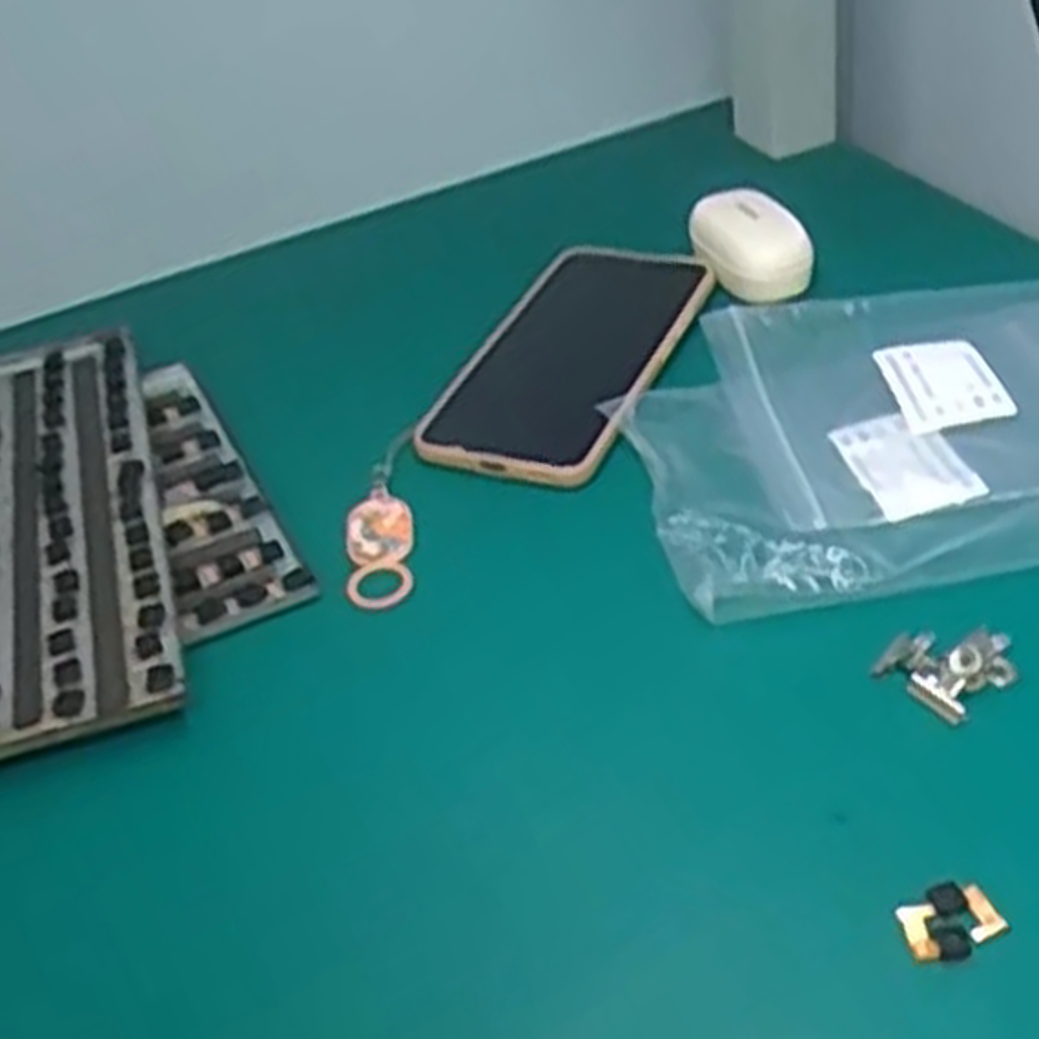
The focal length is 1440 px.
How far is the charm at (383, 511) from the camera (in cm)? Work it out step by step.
Edge pixels: (396, 436), (396, 606)
True size ≈ 6.3 cm
Size in pixels = 606 − 436 = 170 px
Depth = focal length × true size ÷ size in pixels = 1440 × 6.3 ÷ 170 = 53.4 cm
